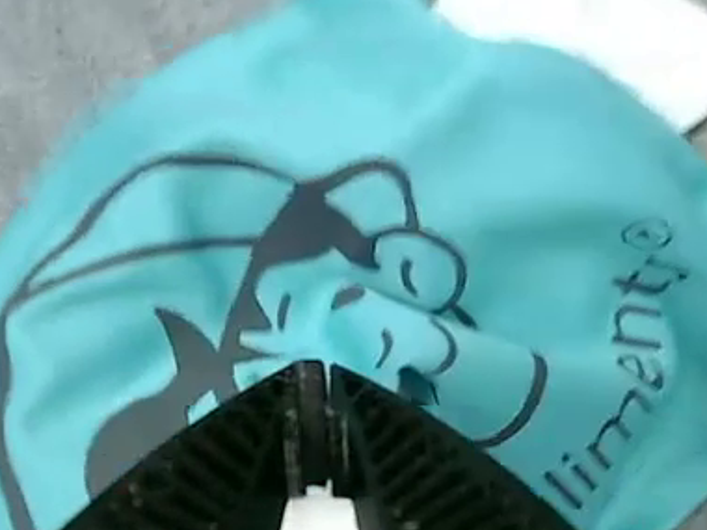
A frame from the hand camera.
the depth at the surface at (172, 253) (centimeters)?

19.2 cm

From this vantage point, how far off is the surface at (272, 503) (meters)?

0.111 m

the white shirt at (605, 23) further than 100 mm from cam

Yep

